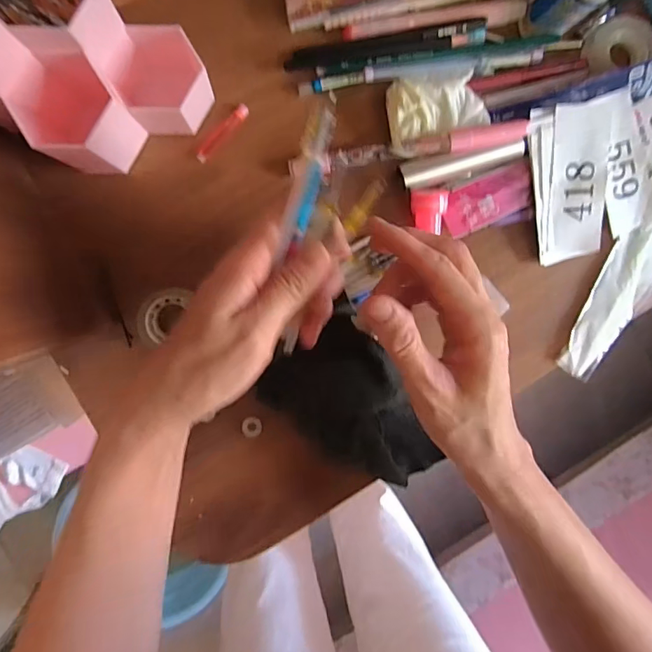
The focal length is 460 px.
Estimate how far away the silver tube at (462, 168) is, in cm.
34.1
